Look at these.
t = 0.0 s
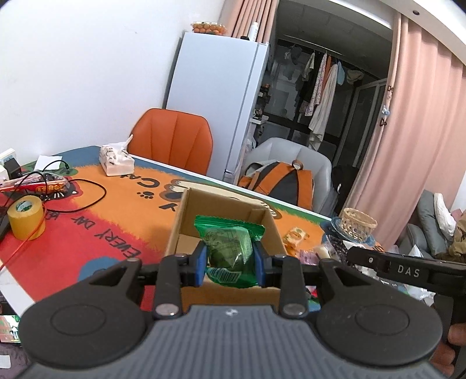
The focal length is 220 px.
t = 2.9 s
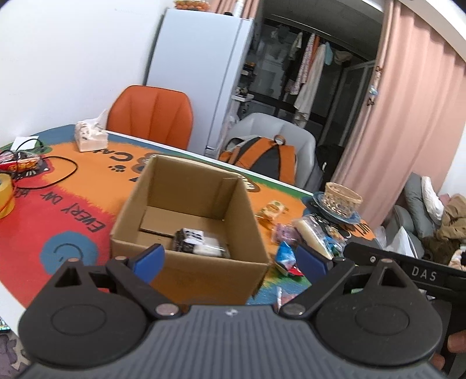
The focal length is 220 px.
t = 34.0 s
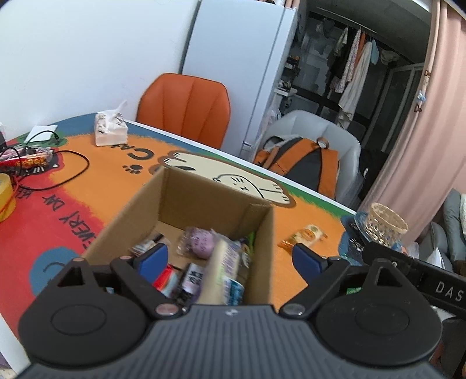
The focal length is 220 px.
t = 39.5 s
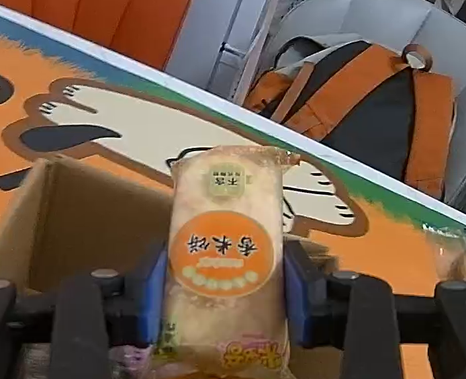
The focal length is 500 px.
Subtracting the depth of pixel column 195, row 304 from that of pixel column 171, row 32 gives thirty-five inches.
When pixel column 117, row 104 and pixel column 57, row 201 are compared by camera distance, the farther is pixel column 117, row 104.
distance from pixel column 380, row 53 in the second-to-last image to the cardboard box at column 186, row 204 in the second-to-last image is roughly one hundred nineteen inches
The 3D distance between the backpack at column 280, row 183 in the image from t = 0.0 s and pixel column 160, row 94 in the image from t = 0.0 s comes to thirty-six inches.
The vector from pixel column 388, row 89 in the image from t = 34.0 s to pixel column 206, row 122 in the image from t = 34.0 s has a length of one hundred fourteen inches.
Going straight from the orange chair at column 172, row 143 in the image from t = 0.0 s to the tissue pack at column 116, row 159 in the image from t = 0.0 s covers twenty-seven inches.
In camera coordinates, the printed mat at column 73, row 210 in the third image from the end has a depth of twelve inches.
